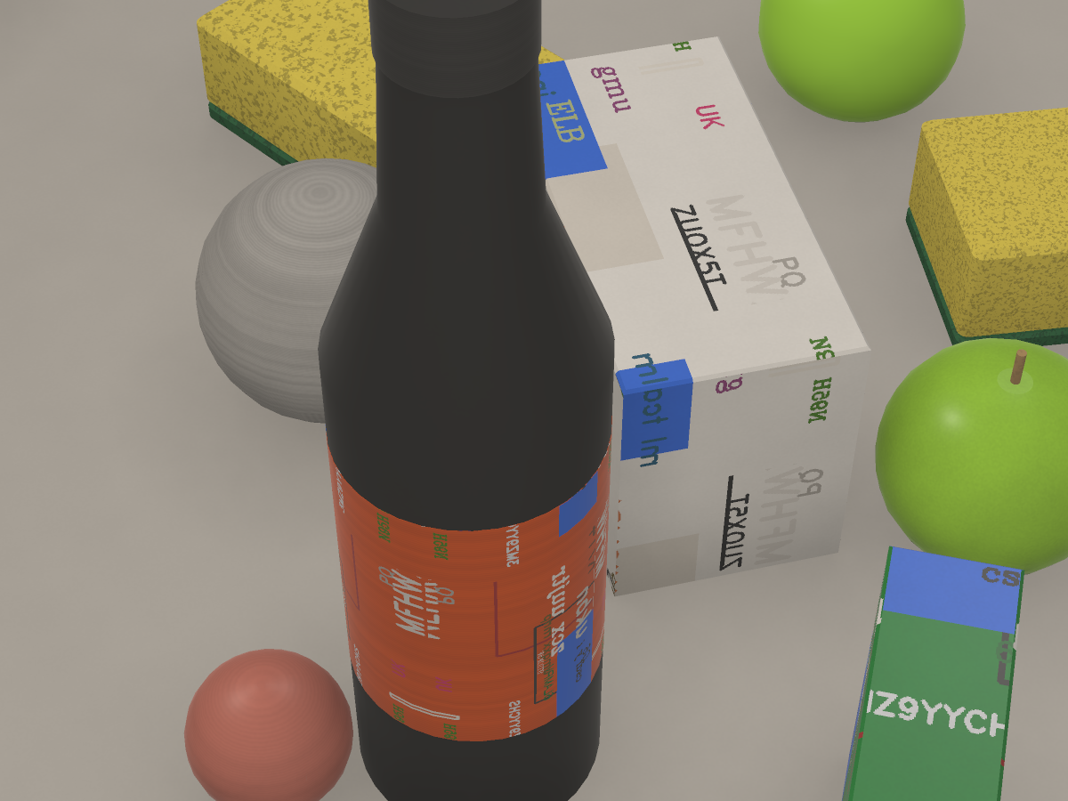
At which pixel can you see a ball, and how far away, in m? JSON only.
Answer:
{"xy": [269, 729], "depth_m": 0.495}

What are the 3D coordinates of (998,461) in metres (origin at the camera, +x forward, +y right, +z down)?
(0.532, 0.114, 0.015)

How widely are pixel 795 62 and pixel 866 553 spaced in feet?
0.561

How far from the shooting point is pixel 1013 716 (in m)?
0.542

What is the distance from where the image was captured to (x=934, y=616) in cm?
45.9

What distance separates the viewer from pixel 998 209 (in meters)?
0.609

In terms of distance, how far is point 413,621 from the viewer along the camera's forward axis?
1.511ft

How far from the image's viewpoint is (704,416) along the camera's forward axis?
1.713ft

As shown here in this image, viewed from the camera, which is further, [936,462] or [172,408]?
[172,408]

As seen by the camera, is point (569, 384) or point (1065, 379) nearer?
point (569, 384)

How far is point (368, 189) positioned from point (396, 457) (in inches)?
6.45

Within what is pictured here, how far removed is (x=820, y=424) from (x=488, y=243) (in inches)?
6.41

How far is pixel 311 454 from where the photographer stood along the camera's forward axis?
0.601 m

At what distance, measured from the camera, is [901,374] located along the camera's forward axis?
0.621 m

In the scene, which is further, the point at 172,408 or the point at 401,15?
the point at 172,408

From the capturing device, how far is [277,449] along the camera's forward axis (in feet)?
1.976

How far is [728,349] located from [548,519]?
97 millimetres

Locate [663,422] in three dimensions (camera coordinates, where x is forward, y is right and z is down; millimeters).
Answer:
(520, 31, 5)
